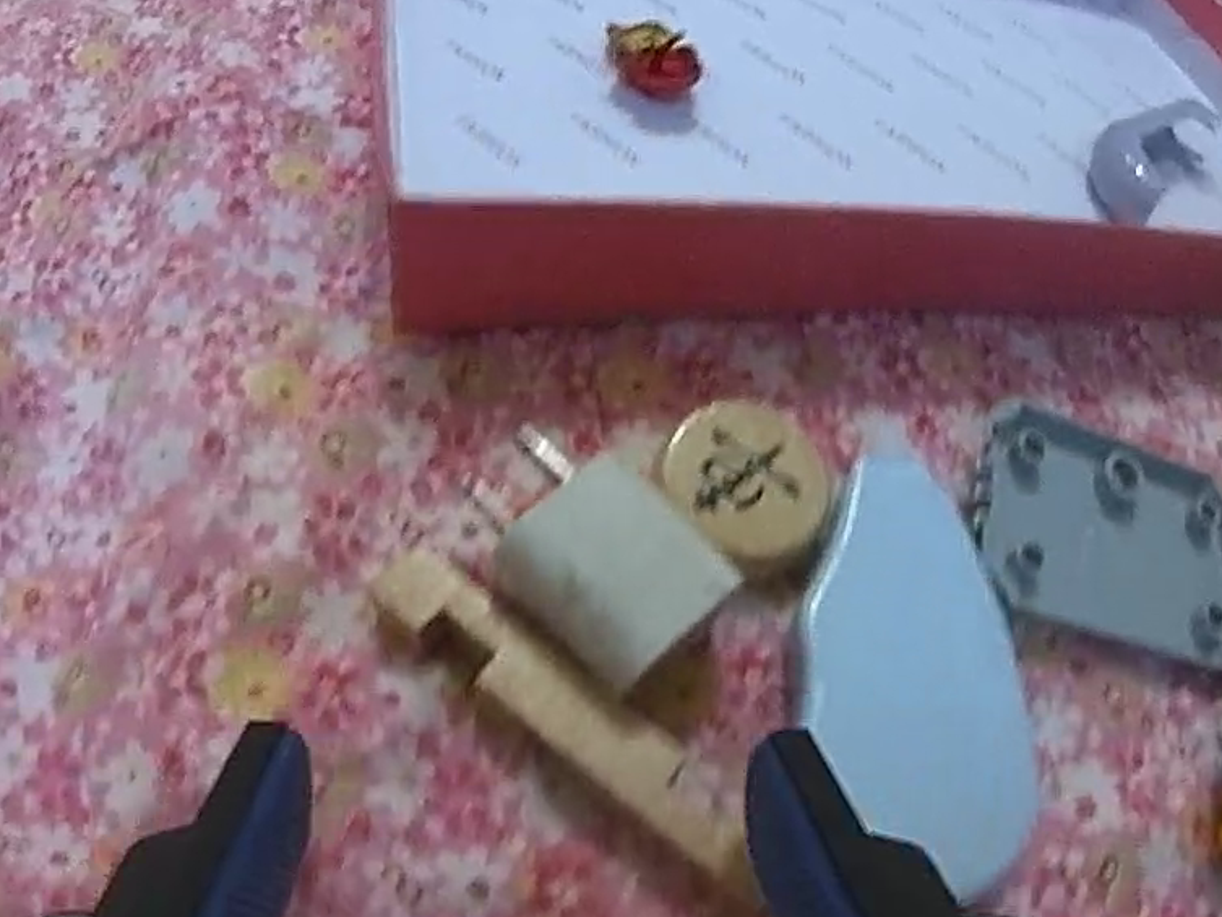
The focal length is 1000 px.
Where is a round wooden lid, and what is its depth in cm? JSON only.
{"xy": [750, 484], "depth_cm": 16.2}
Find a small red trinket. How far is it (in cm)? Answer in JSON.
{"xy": [658, 62], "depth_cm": 22.1}
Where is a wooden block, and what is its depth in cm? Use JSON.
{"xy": [562, 700], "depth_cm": 14.2}
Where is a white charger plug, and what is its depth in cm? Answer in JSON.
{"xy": [609, 585], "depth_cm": 13.9}
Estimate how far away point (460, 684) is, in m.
0.15
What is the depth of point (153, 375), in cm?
18.2
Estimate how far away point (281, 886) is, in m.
0.11
